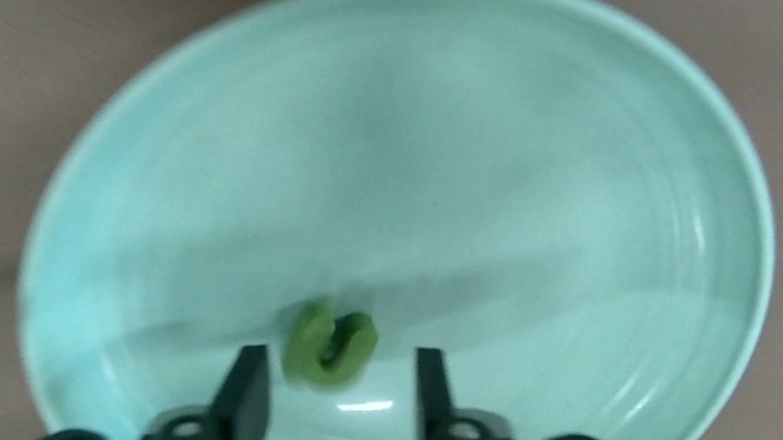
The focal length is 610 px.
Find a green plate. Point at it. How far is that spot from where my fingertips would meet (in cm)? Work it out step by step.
Where the fingertips would meet: pixel (344, 383), depth ~ 16.4 cm
Green plate: pixel (194, 144), depth ~ 14.7 cm
Forward = object depth - fingertip depth = 14.7 - 16.4 = -1.7 cm
Right of the fingertips ~ -3.6 cm
Down from the fingertips ~ -6.4 cm
Distance = sqrt(forward**2 + right**2 + down**2) = sqrt((-1.7)**2 + (-3.6)**2 + (-6.4)**2) = 7.5 cm
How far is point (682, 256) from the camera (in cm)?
17.2
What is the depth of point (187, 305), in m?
0.17
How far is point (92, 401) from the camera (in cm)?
16.2
